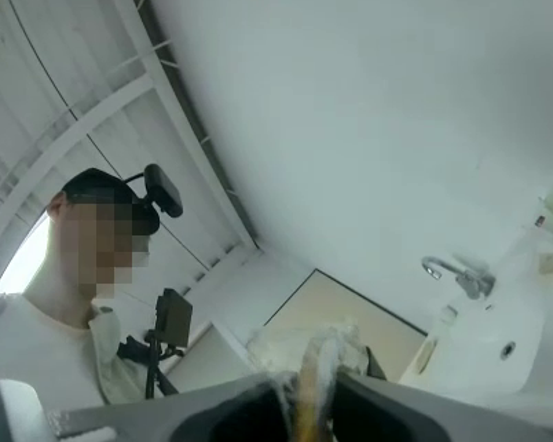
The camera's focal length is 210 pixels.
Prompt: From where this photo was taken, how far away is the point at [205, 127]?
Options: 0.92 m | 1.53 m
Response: 1.53 m

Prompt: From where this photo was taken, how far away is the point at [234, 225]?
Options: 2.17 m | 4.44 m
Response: 2.17 m

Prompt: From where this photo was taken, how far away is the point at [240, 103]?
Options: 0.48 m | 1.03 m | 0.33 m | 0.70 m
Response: 1.03 m

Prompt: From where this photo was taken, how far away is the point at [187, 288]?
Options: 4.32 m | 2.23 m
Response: 2.23 m

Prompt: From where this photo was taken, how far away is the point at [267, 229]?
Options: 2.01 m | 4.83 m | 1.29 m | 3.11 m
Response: 2.01 m

